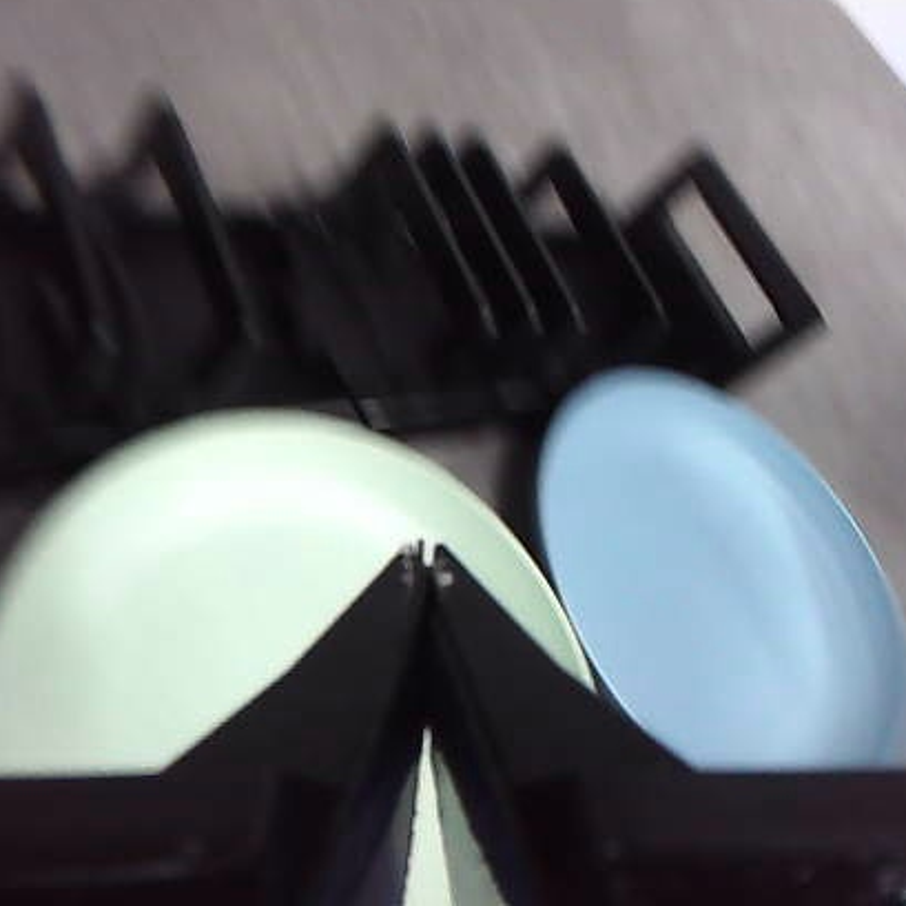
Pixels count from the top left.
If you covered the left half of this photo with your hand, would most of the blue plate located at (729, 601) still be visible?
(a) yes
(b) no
a
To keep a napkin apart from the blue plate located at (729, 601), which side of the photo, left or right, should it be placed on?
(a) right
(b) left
b
